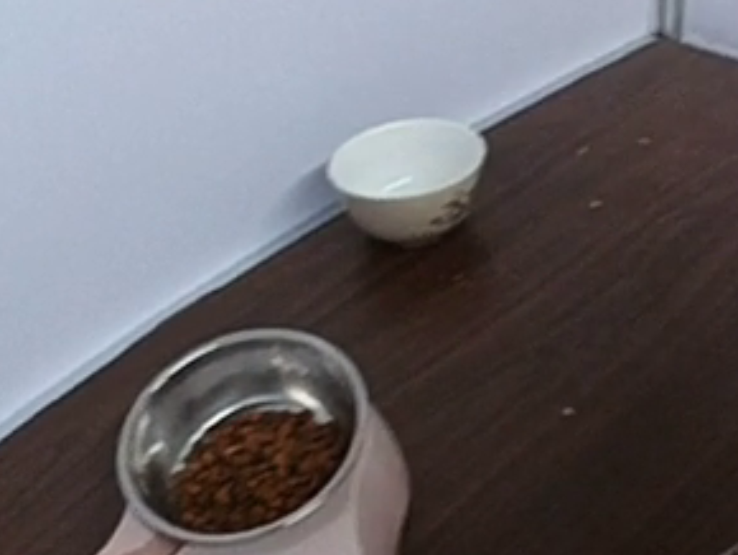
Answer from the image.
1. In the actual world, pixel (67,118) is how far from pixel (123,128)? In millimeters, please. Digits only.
44
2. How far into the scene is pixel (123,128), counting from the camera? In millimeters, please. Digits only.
598
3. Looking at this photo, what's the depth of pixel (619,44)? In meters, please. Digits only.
0.925
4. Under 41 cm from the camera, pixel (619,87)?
no
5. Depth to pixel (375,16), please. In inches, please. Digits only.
27.7
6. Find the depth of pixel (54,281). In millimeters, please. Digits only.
603
